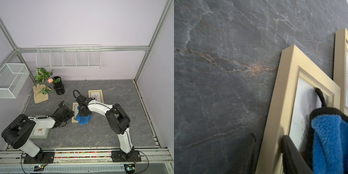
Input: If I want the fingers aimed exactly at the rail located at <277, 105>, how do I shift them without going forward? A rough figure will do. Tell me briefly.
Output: Translate 0.01 meters to the right and 0.02 meters up.
